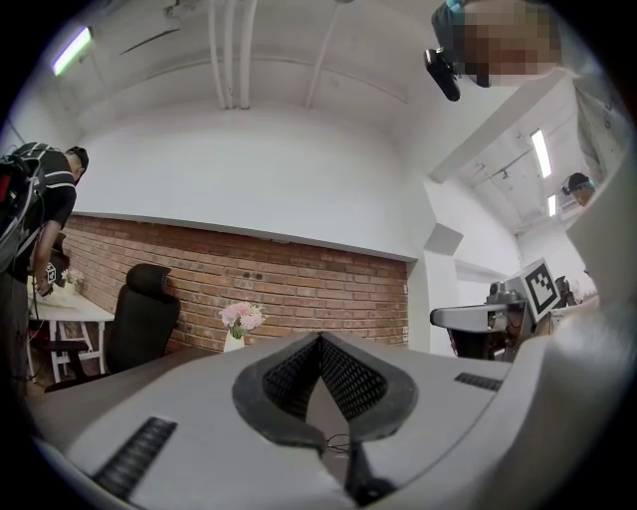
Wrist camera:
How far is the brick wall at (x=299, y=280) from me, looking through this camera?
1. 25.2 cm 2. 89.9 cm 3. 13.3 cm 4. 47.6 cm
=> 2
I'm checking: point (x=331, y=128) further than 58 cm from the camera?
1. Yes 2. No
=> 1
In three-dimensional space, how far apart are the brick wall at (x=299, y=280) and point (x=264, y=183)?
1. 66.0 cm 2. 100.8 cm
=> 1
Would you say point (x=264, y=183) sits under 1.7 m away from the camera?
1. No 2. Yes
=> 2
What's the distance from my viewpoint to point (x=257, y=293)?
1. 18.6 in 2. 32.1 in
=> 2
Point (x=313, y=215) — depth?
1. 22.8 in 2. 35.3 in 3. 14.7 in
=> 2
